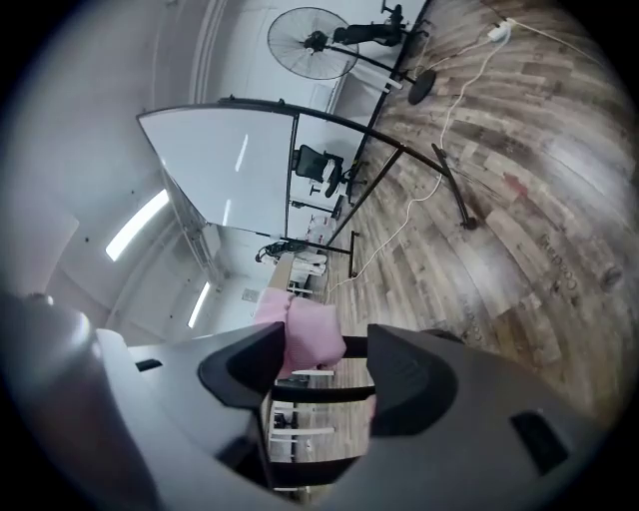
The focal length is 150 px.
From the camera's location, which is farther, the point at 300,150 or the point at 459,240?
the point at 300,150

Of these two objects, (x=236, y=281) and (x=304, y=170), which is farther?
(x=236, y=281)

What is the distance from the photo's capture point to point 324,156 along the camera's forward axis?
1797 mm

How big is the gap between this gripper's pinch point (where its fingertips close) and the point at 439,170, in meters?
0.81

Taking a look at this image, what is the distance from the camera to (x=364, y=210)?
1.76 metres

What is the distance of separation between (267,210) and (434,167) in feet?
3.53

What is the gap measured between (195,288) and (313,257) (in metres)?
3.48

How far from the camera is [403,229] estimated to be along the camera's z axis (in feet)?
3.30

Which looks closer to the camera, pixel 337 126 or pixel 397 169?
pixel 397 169

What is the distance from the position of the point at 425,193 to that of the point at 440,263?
0.47m

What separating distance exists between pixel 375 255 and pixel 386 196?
0.56 m

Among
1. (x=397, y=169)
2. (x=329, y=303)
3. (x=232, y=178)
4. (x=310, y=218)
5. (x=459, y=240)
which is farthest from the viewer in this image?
(x=310, y=218)

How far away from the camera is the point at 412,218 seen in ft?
3.03

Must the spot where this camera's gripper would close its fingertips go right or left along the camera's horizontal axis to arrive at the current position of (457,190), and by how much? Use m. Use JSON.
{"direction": "right", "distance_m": 0.618}

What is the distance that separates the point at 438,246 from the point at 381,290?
0.58 metres

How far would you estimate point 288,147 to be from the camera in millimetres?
575

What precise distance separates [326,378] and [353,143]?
3606 mm

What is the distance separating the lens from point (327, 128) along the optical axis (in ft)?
6.44

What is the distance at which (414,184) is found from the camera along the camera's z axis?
3.072 ft

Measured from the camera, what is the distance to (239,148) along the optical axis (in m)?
0.57

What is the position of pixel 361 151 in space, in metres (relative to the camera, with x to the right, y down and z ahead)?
(0.624, -1.707, 2.224)

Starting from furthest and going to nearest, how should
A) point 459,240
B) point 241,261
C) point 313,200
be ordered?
point 241,261, point 313,200, point 459,240

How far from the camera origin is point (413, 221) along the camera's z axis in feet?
2.98

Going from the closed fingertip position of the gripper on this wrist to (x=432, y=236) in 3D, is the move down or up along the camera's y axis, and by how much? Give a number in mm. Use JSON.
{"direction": "up", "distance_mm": 144}

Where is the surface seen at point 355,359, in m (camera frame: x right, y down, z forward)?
(0.289, 1.007, 1.216)

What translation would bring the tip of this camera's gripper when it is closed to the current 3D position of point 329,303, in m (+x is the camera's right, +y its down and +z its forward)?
(0.090, 0.789, 2.265)

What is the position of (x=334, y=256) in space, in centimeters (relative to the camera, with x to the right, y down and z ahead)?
(17.8, 8.5, 265.1)
